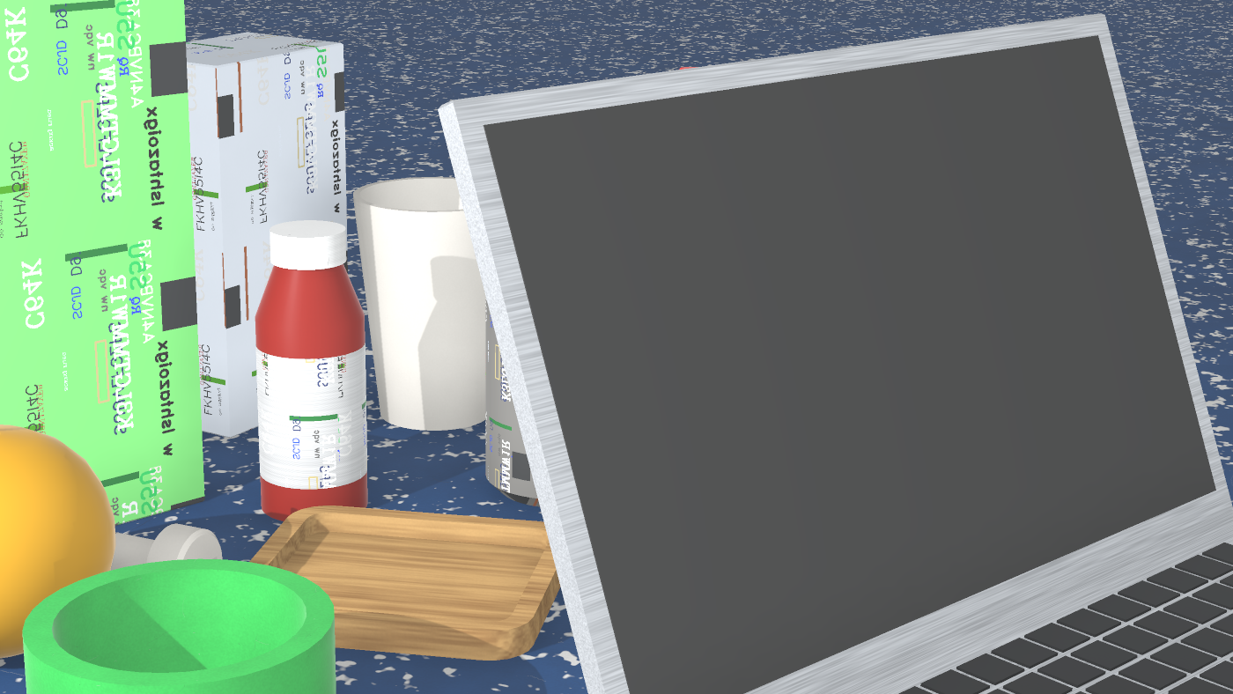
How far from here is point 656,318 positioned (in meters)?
0.647

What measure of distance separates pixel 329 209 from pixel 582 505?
0.384m

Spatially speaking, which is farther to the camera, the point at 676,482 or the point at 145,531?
the point at 145,531

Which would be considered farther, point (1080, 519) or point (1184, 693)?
point (1080, 519)

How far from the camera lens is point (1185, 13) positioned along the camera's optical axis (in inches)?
96.14

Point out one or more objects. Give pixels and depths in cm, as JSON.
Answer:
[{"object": "tray", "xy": [423, 579], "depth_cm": 77.0}]

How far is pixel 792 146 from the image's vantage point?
701mm

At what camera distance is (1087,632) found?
2.336 feet

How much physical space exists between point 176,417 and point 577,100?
27.3cm

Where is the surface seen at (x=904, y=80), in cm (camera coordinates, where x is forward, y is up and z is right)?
(74.5, 9.7, 10.5)

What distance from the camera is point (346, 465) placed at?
2.718 feet

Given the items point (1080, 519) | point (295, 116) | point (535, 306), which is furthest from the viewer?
point (295, 116)

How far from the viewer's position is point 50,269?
2.547 feet

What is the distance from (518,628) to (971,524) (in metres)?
0.165

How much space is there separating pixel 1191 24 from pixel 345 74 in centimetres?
102.4

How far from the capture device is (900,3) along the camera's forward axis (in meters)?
2.478

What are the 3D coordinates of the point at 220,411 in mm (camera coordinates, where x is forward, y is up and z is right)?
(925, -29, -179)

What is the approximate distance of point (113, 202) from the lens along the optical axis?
2.587 ft
